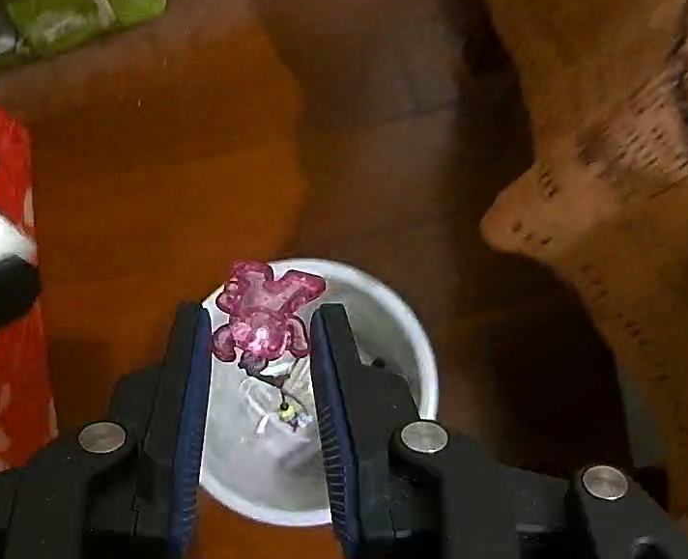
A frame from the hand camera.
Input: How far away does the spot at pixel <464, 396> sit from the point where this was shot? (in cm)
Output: roughly 56.7 centimetres
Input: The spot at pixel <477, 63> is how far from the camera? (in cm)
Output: roughly 61.5 centimetres
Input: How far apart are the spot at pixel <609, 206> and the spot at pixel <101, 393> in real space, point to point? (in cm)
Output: roughly 53.2 centimetres
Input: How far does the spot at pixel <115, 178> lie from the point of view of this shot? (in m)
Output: roughly 0.644 metres
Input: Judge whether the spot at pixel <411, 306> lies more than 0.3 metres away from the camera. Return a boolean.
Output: true
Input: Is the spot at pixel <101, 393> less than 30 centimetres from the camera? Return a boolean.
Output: false
